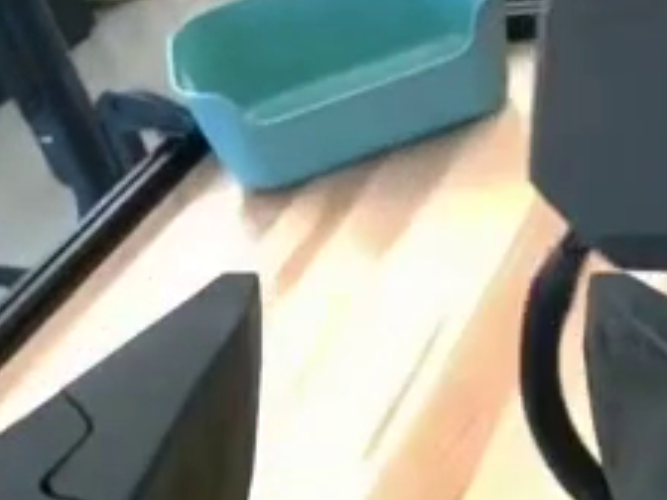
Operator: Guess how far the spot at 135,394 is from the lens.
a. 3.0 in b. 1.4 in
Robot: a
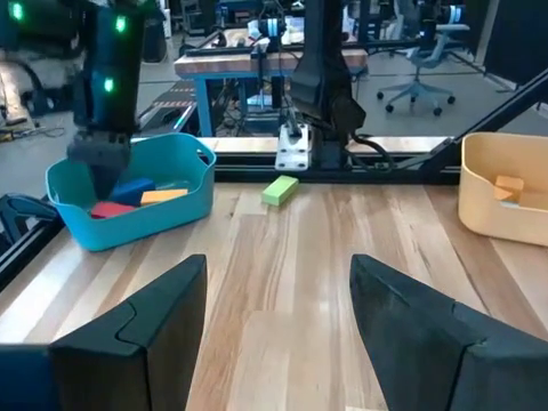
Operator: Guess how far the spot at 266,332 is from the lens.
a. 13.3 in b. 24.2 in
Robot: a
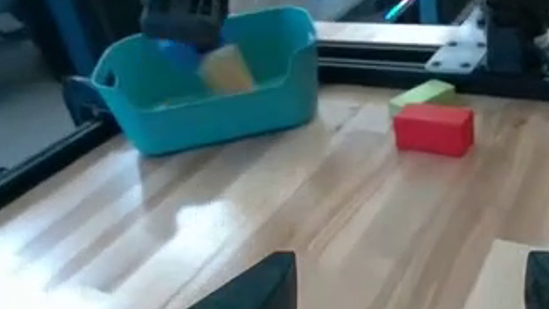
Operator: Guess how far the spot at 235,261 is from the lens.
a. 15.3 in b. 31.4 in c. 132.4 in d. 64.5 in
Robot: a
